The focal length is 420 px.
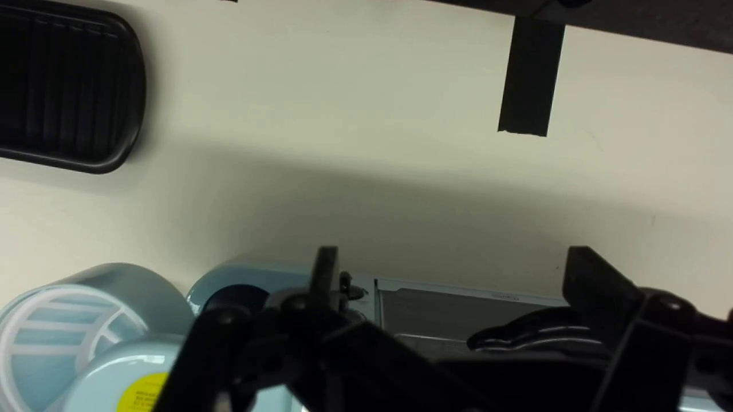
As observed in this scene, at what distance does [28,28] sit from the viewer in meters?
0.406

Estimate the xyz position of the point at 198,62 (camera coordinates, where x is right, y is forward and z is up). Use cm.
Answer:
(-16.9, 41.9, 14.4)

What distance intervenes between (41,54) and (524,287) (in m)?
0.543

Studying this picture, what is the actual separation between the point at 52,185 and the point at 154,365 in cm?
30.6

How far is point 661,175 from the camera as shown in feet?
1.418

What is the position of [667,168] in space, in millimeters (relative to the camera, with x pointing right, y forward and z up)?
(307, 431, 39)

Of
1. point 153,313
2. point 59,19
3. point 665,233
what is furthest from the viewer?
point 665,233

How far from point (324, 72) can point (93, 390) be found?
0.320 m

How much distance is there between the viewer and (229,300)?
0.421 m

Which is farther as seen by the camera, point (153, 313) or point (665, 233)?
point (665, 233)

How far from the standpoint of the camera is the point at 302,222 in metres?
0.446

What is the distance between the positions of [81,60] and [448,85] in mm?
361

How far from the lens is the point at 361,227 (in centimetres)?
44.6

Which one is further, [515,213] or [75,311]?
[515,213]

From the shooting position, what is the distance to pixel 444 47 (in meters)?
0.413

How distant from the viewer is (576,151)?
16.88 inches

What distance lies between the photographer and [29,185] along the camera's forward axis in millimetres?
443

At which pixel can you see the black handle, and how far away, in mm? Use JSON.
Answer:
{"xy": [533, 331], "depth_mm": 265}
